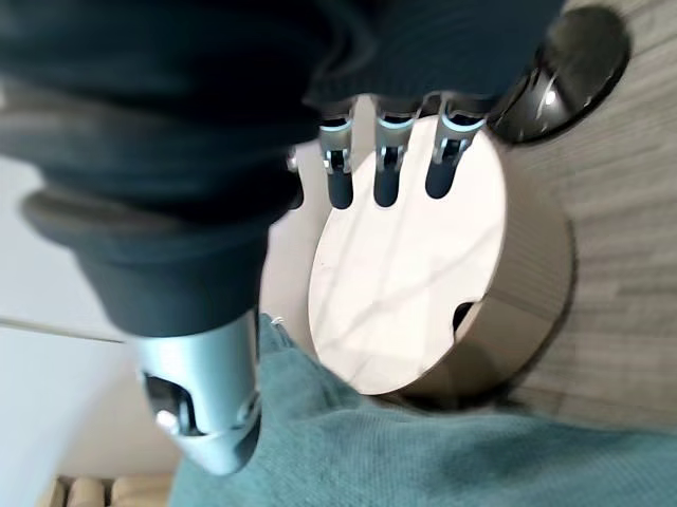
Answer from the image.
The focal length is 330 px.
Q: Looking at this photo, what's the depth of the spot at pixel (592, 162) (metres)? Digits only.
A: 0.676
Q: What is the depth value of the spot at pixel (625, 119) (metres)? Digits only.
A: 0.650
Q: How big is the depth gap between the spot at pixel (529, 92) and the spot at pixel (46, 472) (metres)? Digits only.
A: 0.127
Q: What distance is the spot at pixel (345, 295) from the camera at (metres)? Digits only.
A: 0.722
